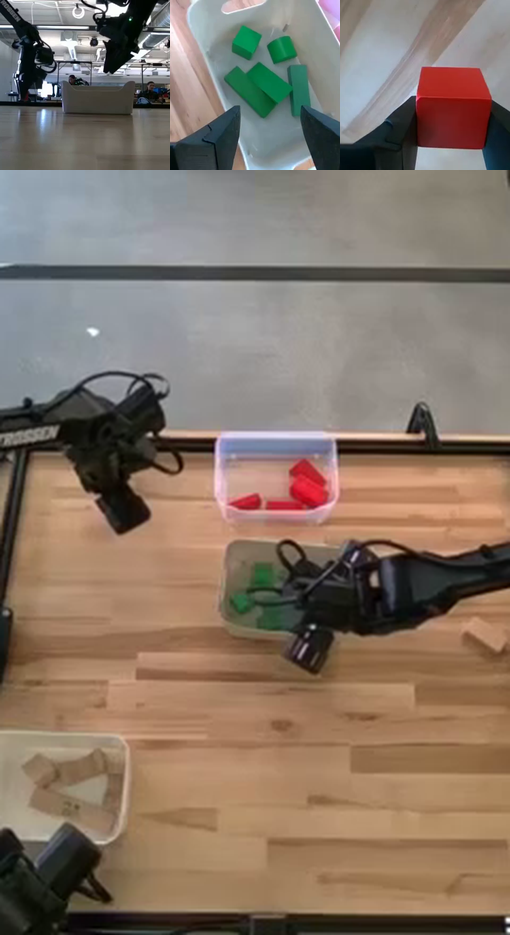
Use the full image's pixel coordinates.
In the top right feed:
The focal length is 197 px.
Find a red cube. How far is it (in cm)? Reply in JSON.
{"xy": [453, 106], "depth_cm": 8.1}
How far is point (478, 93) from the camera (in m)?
0.08
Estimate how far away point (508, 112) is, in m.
0.08
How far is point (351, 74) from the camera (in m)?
0.15
